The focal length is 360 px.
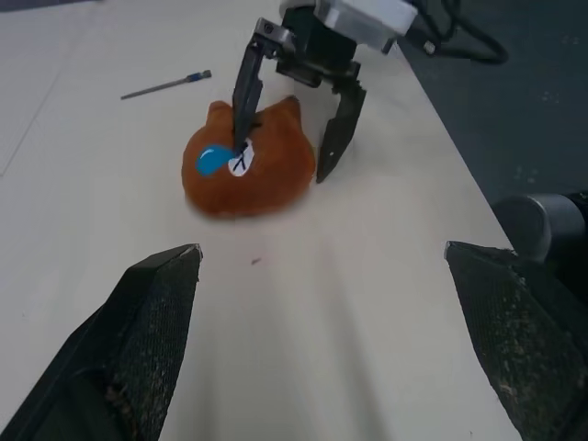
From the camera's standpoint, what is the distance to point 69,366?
0.184 ft

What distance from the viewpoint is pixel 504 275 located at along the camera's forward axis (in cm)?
7.5

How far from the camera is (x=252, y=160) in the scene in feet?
0.798

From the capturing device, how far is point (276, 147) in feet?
0.806

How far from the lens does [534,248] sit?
286 mm

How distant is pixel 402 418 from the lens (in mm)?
175

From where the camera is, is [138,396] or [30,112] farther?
[30,112]

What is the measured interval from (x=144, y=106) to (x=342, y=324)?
0.918ft

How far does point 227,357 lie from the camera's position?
0.649 ft

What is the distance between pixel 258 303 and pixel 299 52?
161mm

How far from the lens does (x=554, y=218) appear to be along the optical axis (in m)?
0.286

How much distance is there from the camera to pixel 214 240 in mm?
245

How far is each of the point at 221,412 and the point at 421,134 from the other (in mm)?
243

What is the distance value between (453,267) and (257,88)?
0.620 ft

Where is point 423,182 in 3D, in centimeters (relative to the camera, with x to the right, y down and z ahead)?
(9.4, -3.0, 26.3)

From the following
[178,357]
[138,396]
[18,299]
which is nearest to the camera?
[138,396]

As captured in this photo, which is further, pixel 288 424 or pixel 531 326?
pixel 288 424

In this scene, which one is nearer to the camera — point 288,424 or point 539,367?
point 539,367

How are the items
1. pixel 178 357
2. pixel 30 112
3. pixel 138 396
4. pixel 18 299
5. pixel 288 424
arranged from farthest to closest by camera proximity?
pixel 30 112 > pixel 18 299 > pixel 288 424 > pixel 178 357 > pixel 138 396

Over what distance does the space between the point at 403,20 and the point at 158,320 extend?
0.181m

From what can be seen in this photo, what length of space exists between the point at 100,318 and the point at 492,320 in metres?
0.080

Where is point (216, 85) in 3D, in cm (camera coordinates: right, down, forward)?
(-7.6, -13.5, 35.3)

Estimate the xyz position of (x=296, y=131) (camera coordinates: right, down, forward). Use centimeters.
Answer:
(0.1, -6.4, 25.2)
